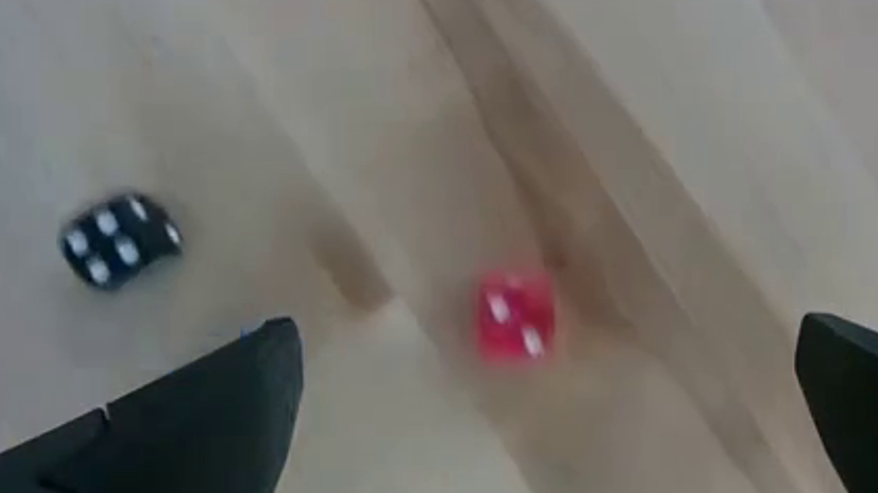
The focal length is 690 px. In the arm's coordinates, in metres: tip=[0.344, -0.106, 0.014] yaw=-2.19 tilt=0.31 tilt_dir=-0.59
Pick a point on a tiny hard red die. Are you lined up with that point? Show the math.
Tiny hard red die: pixel (513, 320)
Spot straight below the gripper: (557, 337)
Offset right in the picture: about -0.008 m
Offset up in the picture: about 0.003 m
Picture right, in the arm's axes = (cos(yaw), sin(yaw)) = (cos(-2.19), sin(-2.19)) = (-0.580, -0.814)
Picture up, in the arm's axes = (-sin(yaw), cos(yaw)) = (0.814, -0.580)
Move = offset right * picture right + offset up * picture up = -0.008 * (-0.580, -0.814) + 0.003 * (0.814, -0.580) = (0.007, 0.005) m
New position = tip + move = (0.344, -0.106) + (0.007, 0.005) = (0.351, -0.101) m
Length of the move = sqrt(0.007^2 + 0.005^2) = 0.009 m
Lined up (within 0.02 m)? 0.009 < 0.02, so yes
